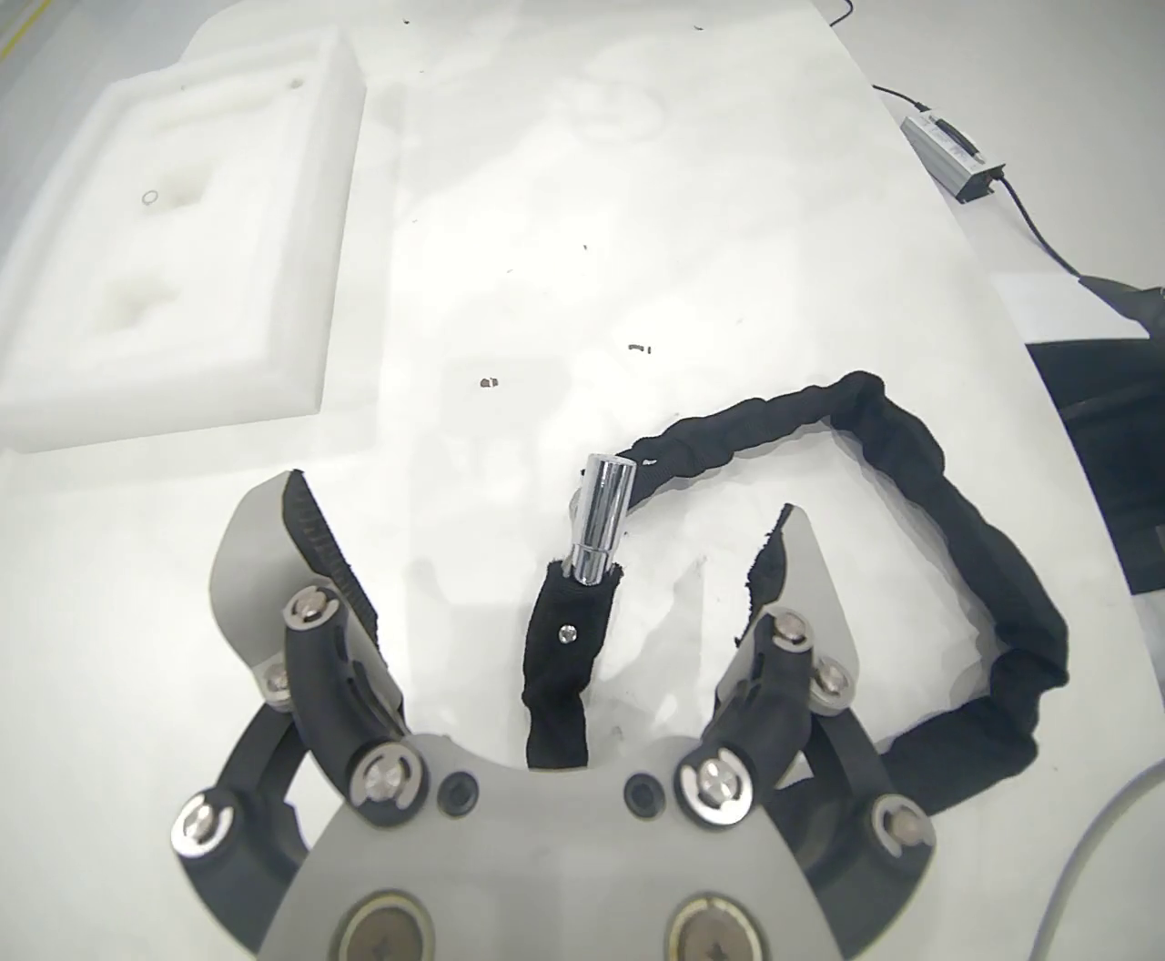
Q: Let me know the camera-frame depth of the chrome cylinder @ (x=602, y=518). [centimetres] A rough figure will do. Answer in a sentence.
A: The range from the camera to the chrome cylinder @ (x=602, y=518) is 16 cm.
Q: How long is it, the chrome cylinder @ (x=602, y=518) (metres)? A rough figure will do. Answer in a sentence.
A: The longest visible dimension of the chrome cylinder @ (x=602, y=518) is 0.05 m.
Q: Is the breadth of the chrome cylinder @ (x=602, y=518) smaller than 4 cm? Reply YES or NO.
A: YES.
